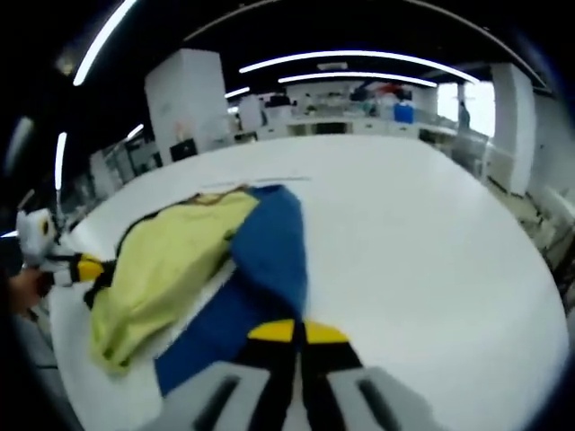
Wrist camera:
Point column 375, row 334 and point column 367, row 174: which one is nearer to the camera?
point column 375, row 334
Determine the distance from point column 367, row 174 to point column 375, row 334. A rough figure will do.
about 13 inches
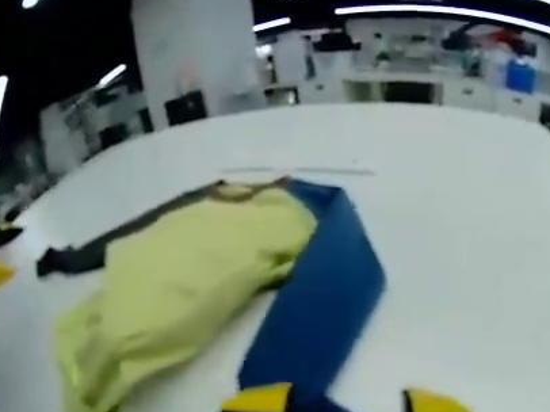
Point column 175, row 289 and point column 195, row 369: which one is nearer to the camera?
point column 195, row 369
Determine the distance from point column 195, row 369 to point column 226, row 117. A rough figure will do.
about 45 inches
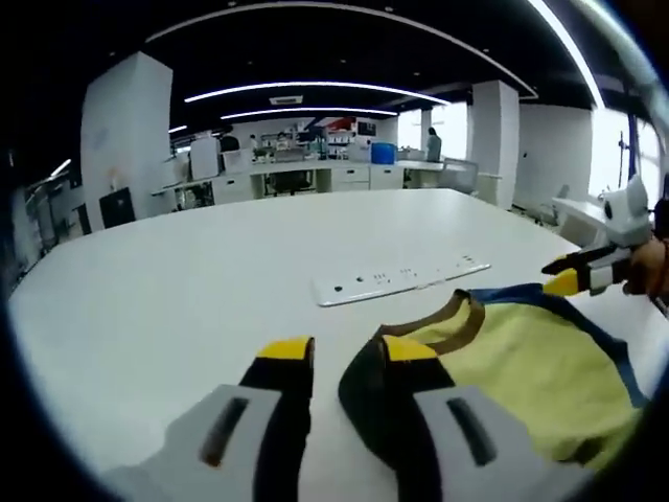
Point column 243, row 258 and point column 528, row 180: which one is nearer to the camera?
point column 243, row 258
Determine the distance from point column 243, row 258 to point column 283, row 329. A rough figure will do.
about 8 inches
